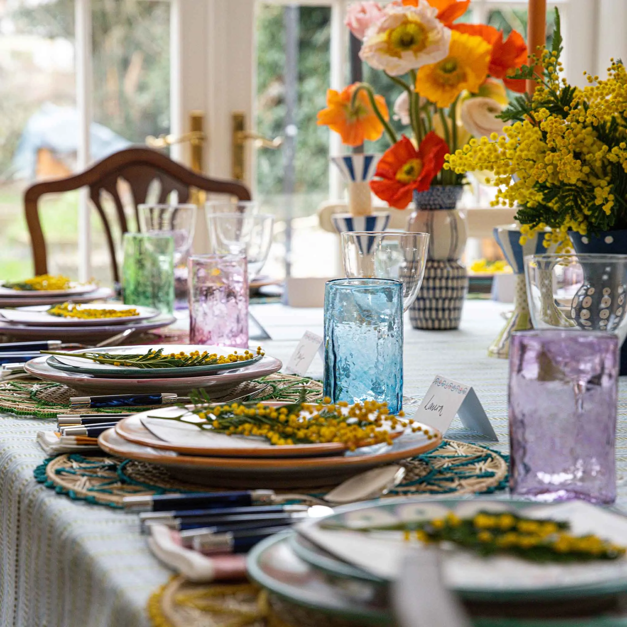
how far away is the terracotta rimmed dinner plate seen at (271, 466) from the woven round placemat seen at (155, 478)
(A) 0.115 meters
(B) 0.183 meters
A
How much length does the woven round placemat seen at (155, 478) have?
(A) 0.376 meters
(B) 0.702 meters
A
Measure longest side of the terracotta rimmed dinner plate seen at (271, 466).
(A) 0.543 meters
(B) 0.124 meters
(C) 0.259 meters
C
